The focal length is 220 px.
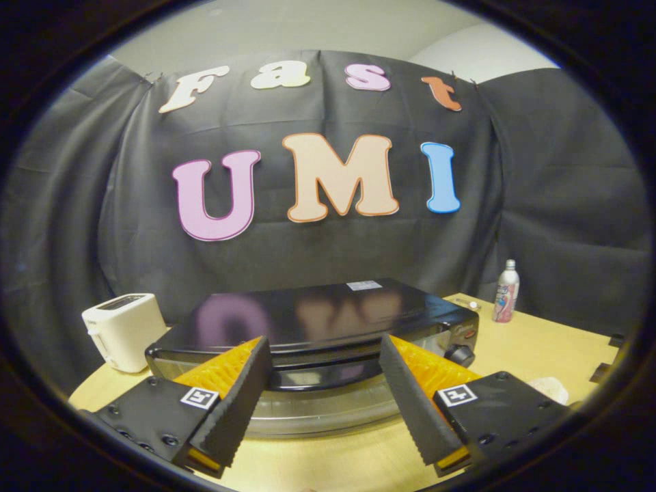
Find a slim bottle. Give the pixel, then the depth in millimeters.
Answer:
[506, 292], 436 millimeters

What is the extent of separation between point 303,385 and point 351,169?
65.4 cm

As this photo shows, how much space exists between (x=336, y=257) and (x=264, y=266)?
215 mm

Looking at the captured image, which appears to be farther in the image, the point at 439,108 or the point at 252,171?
the point at 439,108

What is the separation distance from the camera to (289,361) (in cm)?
15.0

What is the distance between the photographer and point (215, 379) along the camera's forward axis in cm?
7.8

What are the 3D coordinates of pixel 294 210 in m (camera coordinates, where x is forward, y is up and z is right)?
(0.628, 0.118, -0.096)

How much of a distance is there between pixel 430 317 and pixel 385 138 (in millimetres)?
695

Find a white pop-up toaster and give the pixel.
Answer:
(123, 329)

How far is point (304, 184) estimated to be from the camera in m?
0.63

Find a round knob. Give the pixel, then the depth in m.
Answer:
(460, 354), 0.174 m

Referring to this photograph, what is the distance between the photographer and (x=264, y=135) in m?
0.60

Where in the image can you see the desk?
[544,348]

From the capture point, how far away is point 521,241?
2.352 ft

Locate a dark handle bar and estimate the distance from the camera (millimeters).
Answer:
(322, 376), 138 millimeters

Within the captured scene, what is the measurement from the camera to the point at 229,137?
1.905 ft

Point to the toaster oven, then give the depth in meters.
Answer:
(312, 321), 0.213 meters

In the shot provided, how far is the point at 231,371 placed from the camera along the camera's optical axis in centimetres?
8.9

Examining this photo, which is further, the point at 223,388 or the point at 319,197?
the point at 319,197

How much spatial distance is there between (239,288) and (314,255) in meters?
0.25

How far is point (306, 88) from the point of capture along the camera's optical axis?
0.61 m

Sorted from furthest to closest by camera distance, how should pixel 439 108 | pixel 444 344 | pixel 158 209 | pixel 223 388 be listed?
pixel 439 108 → pixel 158 209 → pixel 444 344 → pixel 223 388

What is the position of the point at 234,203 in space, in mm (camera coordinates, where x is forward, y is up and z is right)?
(598, 144, -271)
